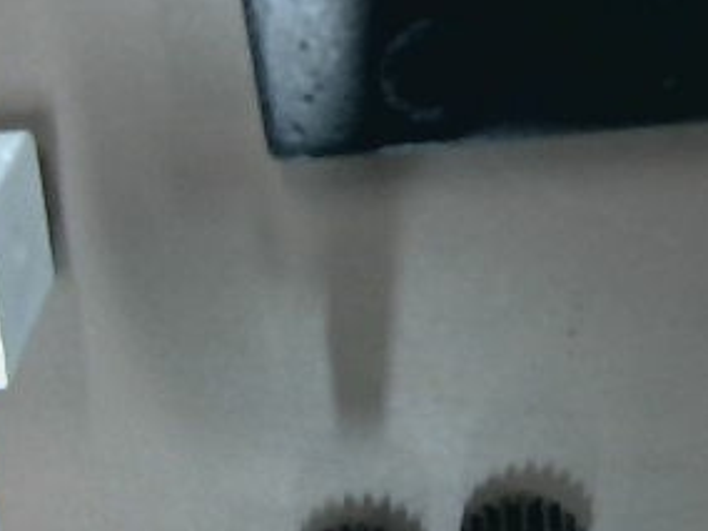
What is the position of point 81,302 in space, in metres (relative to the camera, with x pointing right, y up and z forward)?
(-0.040, -0.006, 0.174)

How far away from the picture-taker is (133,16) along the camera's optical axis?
15.5 cm

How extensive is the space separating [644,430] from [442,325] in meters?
0.04

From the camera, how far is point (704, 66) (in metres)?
0.14

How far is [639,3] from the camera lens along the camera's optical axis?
0.14 m

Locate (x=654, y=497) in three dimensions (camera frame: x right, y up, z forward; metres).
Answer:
(0.049, -0.038, 0.184)

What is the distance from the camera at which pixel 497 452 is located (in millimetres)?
182

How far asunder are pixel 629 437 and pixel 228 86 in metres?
0.08

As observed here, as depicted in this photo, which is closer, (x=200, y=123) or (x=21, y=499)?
(x=200, y=123)

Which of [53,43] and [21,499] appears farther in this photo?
[21,499]

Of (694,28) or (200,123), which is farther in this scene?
(200,123)

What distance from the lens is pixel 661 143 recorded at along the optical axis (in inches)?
6.20

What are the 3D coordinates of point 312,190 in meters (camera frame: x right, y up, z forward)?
(-0.006, 0.011, 0.164)

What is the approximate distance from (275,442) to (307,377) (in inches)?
0.52

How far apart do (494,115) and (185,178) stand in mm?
46

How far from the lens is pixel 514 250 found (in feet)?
0.55

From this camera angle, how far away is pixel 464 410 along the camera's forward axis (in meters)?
0.18

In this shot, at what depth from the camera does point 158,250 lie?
170 millimetres

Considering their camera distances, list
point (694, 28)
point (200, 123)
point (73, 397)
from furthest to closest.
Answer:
1. point (73, 397)
2. point (200, 123)
3. point (694, 28)

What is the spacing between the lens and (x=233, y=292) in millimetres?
172

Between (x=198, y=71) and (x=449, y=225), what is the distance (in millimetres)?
41

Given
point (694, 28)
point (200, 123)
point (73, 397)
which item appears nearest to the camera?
point (694, 28)
